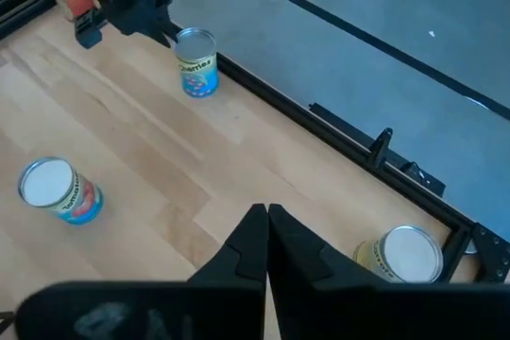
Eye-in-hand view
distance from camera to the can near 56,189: 39 centimetres
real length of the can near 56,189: 11 centimetres
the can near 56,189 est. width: 6 centimetres
